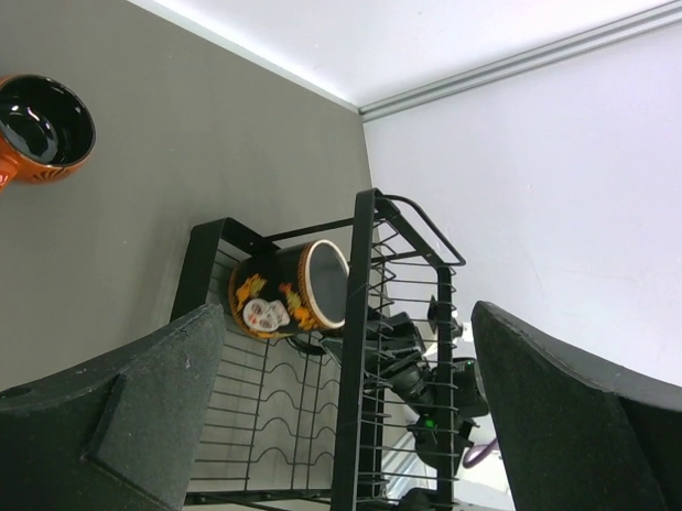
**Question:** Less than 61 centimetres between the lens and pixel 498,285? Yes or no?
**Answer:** No.

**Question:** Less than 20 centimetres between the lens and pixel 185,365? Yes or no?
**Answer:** Yes.

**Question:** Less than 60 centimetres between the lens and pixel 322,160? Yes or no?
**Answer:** No.

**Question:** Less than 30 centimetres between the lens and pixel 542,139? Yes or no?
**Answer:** No.

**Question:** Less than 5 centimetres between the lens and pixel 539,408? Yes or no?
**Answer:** No.

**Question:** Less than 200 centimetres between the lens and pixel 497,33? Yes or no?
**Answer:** Yes.

